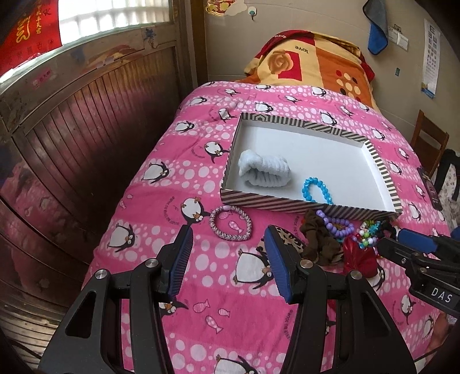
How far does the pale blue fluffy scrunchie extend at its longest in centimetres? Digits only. 8
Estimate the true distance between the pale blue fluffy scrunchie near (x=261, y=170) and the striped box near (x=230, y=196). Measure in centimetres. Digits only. 6
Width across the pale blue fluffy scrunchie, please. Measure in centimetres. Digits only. 5
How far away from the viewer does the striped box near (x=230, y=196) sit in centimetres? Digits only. 24
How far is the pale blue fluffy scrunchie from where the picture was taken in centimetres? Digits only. 25
